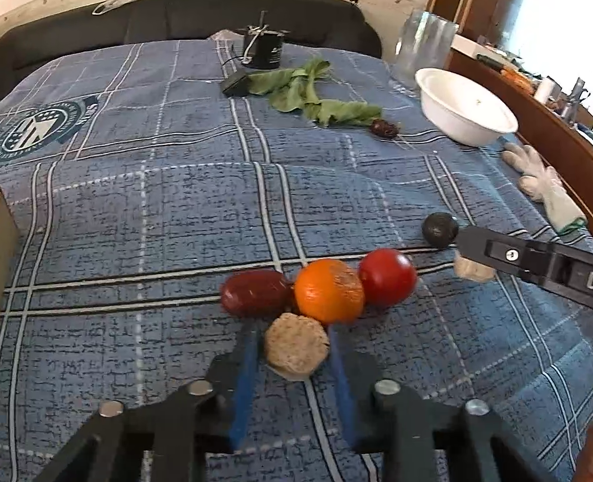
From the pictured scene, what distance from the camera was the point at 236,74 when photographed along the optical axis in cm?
28.5

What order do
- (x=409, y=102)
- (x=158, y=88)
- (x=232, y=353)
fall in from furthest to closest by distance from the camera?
(x=409, y=102) > (x=158, y=88) > (x=232, y=353)

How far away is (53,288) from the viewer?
11.9 centimetres

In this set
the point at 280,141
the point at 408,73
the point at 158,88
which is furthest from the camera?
the point at 408,73

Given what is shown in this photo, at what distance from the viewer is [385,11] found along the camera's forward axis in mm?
1122

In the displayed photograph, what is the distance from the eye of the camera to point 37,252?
0.129 meters

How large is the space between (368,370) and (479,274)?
0.098 metres

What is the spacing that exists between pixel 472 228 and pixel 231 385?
0.444ft

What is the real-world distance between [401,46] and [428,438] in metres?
0.519

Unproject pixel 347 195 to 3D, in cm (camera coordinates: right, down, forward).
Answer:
(3.4, -3.0, 19.3)

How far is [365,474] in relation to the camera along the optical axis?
0.301 ft

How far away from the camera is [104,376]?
0.099 meters

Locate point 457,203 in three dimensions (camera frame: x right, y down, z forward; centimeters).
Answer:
(13.6, -3.3, 22.7)

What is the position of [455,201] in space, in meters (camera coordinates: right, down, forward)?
(0.135, -0.035, 0.228)

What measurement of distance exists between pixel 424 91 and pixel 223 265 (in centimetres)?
30.6

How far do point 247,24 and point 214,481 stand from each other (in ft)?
4.212

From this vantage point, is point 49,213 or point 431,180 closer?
point 49,213

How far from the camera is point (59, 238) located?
0.457 feet

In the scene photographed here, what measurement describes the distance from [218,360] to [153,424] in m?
0.032

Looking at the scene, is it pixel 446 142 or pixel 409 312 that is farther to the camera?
pixel 446 142

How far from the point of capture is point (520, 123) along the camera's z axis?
0.600m

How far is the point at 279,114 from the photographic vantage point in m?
0.276

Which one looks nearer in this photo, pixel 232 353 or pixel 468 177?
pixel 232 353
